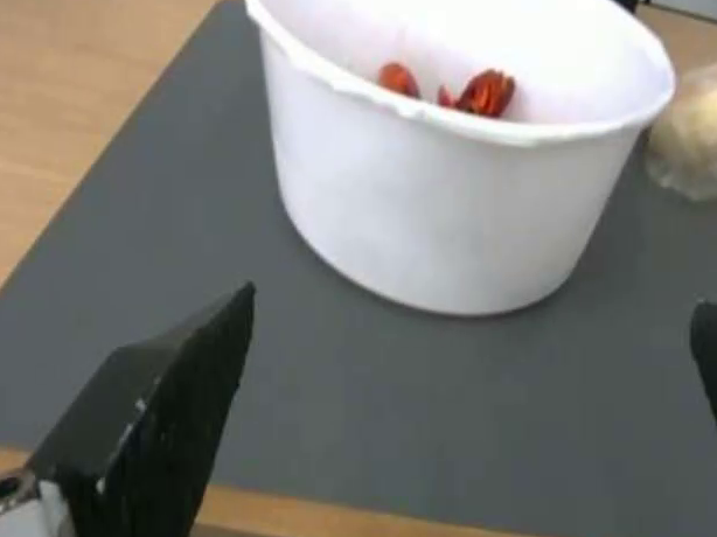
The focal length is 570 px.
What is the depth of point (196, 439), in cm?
10.3
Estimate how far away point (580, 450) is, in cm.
25.5
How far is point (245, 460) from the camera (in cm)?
22.4
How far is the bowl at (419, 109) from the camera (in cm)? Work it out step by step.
True size ≈ 17.4 cm
Edges: (260, 39), (609, 194)
Apparent size = √((609 - 260)² + (194 - 39)²) = 382 px
Distance = focal length × true size / apparent size = 570 × 17.4 / 382 = 26.0 cm
